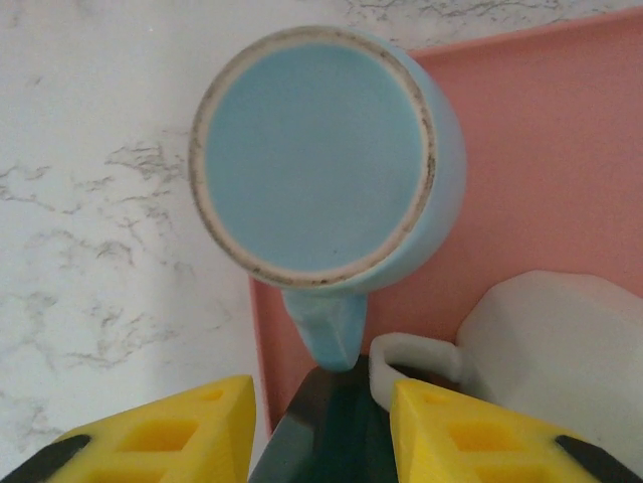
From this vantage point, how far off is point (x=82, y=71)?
222 millimeters
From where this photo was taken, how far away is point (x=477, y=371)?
144 millimeters
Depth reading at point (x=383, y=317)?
191 millimeters
